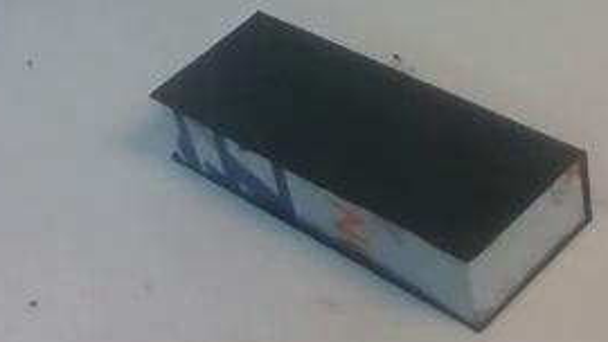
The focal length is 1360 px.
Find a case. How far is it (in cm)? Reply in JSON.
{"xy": [372, 158], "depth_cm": 51.1}
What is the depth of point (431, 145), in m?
0.51
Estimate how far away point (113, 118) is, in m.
0.63
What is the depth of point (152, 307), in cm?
52.7
